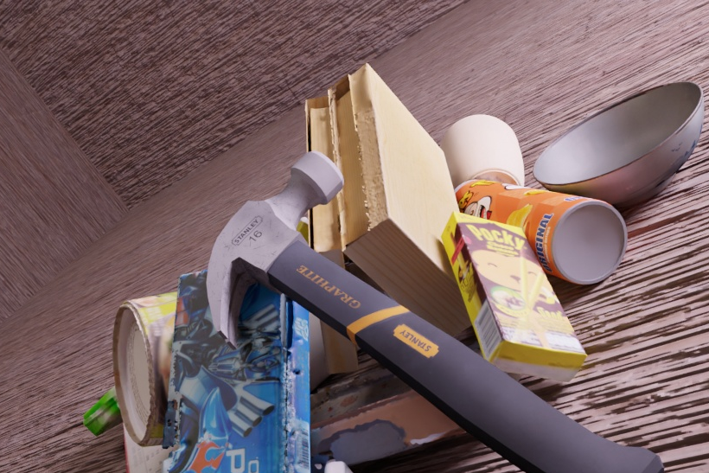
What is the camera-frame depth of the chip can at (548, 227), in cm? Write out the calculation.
Edges: (458, 206), (626, 238)
Physical size across the line of sight ~ 14.5 cm
Apparent size = sqrt((626 - 458)**2 + (238 - 206)**2) = 171 px
Focal length ~ 790 px
Distance from the camera = focal length * physical size / apparent size = 790 * 14.5 / 171 = 67.0 cm
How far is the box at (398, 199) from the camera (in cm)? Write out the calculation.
Edges: (365, 64), (460, 335)
Physical size across the line of sight ~ 24.3 cm
Apparent size = sqrt((460 - 365)**2 + (335 - 64)**2) = 287 px
Distance from the camera = focal length * physical size / apparent size = 790 * 24.3 / 287 = 66.9 cm
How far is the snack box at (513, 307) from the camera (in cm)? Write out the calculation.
Edges: (463, 213), (547, 379)
Physical size across the line of sight ~ 12.8 cm
Apparent size = sqrt((547 - 463)**2 + (379 - 213)**2) = 186 px
Distance from the camera = focal length * physical size / apparent size = 790 * 12.8 / 186 = 54.4 cm
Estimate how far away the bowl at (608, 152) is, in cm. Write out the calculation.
Edges: (535, 179), (703, 96)
Physical size across the line of sight ~ 15.7 cm
Apparent size = sqrt((703 - 535)**2 + (179 - 96)**2) = 187 px
Distance from the camera = focal length * physical size / apparent size = 790 * 15.7 / 187 = 66.3 cm
